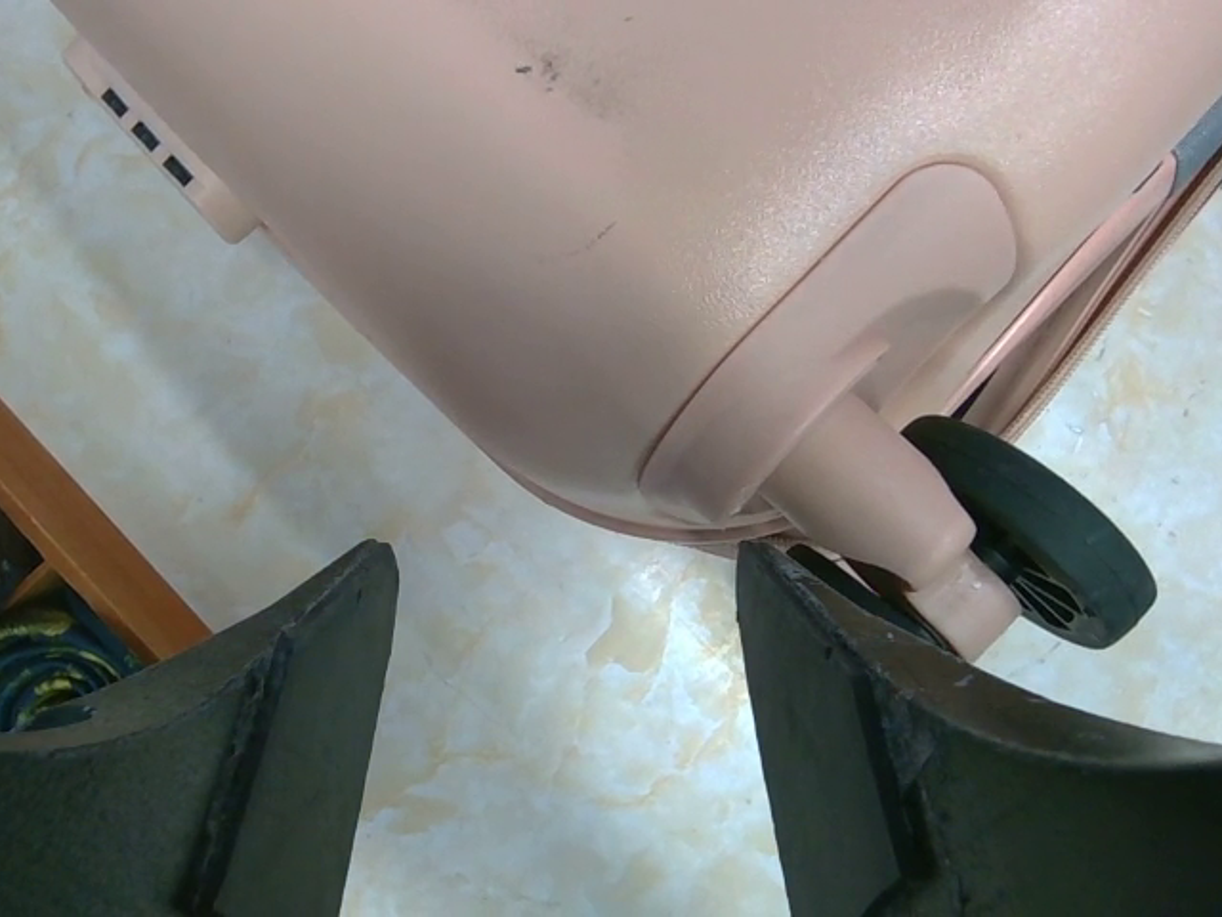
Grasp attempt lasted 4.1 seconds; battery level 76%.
Input: The length of the black wheel at pixel (1039, 526) is what?
Output: About 5 centimetres
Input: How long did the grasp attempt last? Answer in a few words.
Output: 4.1 seconds
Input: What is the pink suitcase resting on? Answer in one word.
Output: Floor
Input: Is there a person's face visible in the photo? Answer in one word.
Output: No
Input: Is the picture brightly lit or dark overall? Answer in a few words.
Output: Brightly lit
